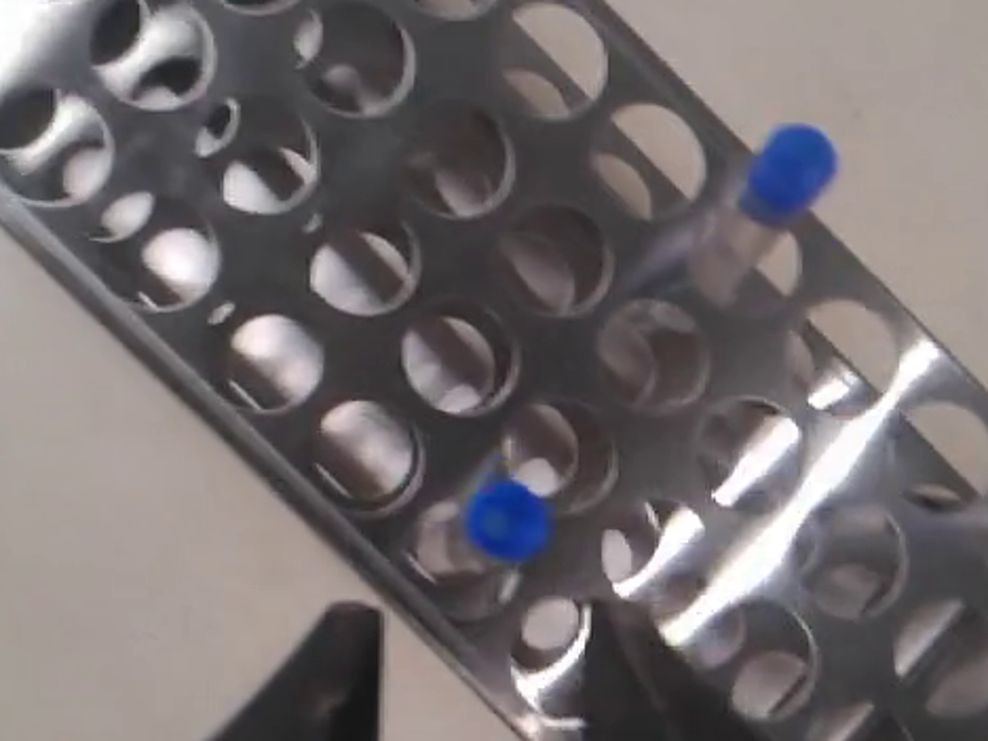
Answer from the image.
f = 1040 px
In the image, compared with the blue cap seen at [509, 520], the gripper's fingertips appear lower.
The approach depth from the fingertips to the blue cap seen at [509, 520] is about 3.9 cm.
